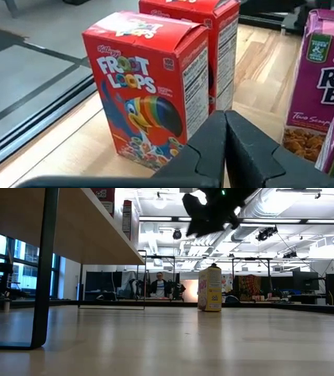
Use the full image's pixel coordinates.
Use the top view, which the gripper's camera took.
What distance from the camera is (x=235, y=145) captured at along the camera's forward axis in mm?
83

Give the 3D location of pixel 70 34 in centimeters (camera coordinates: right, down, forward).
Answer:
(-93.8, -58.3, 278.0)

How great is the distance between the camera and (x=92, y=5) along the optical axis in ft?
11.083

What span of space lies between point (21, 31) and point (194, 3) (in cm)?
316.2

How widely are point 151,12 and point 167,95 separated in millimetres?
81

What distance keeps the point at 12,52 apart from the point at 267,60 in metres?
2.547

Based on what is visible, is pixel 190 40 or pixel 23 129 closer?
pixel 190 40

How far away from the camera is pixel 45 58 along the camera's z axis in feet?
8.033

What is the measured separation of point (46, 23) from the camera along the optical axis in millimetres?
3049

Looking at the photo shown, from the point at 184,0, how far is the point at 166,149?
0.373ft

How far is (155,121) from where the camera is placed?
0.642ft

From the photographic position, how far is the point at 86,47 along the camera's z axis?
7.45 inches

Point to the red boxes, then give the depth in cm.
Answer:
[159,83], 17.1 cm

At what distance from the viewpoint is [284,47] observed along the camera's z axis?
658 millimetres

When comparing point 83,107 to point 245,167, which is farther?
point 83,107

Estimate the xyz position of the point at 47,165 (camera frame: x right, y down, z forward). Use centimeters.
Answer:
(-10.3, 6.2, 25.6)

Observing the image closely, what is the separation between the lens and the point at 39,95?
203.7 centimetres

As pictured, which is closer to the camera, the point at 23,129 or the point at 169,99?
the point at 169,99
